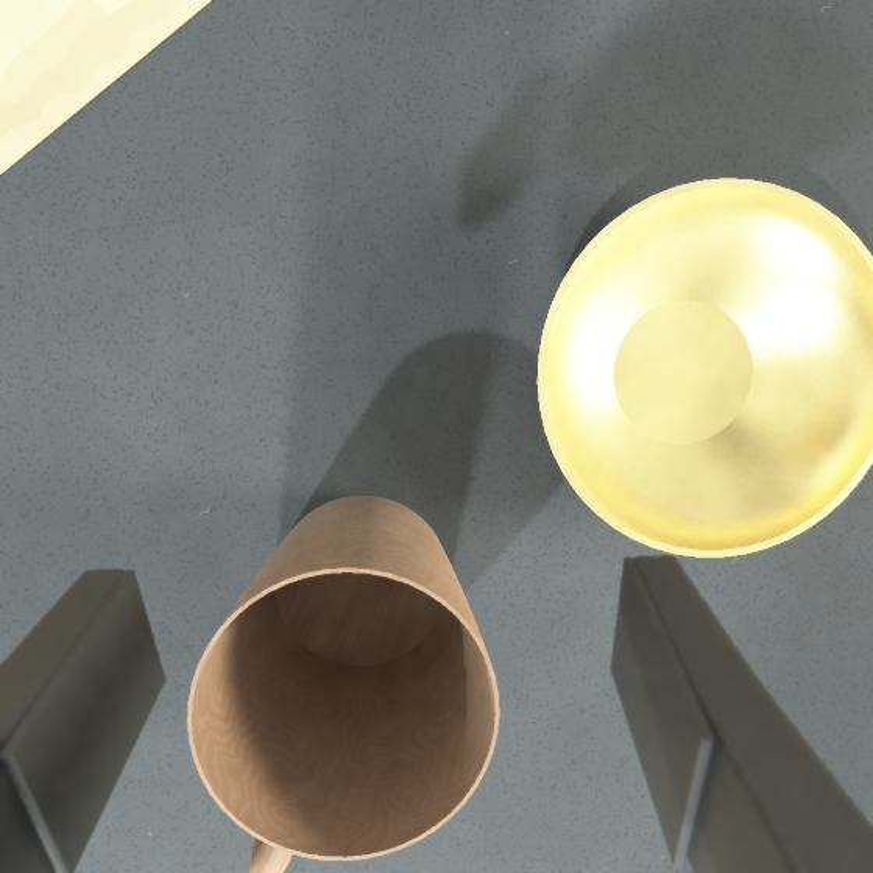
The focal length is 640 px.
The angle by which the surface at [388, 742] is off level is 88 deg.
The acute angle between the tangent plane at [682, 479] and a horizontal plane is 30 deg.
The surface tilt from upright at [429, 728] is 2 deg.
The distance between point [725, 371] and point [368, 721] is 21 cm.
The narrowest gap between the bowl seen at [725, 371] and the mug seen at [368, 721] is 5 cm.
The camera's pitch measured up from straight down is 8 deg.
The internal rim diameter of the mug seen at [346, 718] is 8 cm.
